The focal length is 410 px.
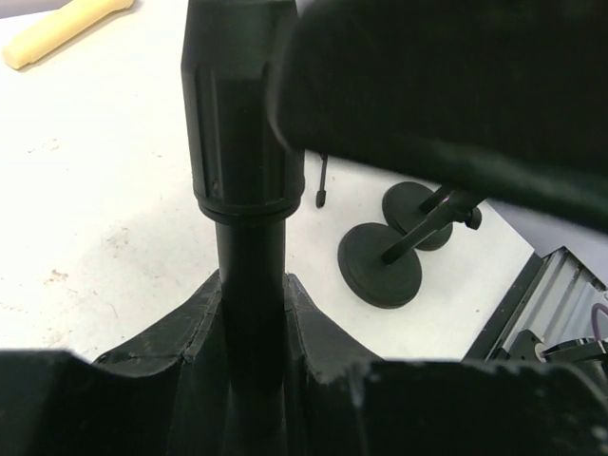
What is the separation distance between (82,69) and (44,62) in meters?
0.044

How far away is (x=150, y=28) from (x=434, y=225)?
0.492 meters

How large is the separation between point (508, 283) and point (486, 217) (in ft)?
0.381

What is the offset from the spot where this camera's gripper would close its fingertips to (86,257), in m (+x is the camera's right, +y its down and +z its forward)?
(-0.201, 0.011, 0.247)

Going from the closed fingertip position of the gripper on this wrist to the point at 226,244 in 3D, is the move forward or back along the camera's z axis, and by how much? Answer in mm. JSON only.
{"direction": "back", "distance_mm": 56}

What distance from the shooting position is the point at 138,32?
1.904 ft

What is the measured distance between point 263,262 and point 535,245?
0.756 m

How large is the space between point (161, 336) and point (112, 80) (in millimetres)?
535

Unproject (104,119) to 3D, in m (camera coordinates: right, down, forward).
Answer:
(-0.245, -0.133, 0.485)

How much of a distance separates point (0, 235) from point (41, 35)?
26.6cm

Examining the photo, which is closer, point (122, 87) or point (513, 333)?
point (122, 87)

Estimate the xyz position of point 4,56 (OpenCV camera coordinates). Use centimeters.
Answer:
(-35.5, -20.3, 45.8)

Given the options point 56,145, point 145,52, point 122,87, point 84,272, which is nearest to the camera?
point 84,272

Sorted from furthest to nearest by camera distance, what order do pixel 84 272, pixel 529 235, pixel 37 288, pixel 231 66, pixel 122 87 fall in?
1. pixel 529 235
2. pixel 122 87
3. pixel 84 272
4. pixel 37 288
5. pixel 231 66

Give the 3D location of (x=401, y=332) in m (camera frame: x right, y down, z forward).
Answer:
(0.116, 0.125, 0.502)

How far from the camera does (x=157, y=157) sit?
1.601ft

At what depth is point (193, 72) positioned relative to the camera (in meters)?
0.069

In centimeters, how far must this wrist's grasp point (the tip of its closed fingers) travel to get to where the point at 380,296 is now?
37.4

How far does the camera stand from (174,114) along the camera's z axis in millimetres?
532

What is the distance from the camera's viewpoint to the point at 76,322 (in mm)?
362

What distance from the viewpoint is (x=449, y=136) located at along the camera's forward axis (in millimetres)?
40

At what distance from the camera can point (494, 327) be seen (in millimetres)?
568

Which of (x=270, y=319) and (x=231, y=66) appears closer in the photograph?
(x=231, y=66)

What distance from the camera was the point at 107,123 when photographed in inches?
19.06

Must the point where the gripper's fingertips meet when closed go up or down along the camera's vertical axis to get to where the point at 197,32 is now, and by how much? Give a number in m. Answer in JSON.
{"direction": "up", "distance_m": 0.051}

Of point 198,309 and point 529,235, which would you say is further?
point 529,235

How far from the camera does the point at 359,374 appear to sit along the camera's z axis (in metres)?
0.033
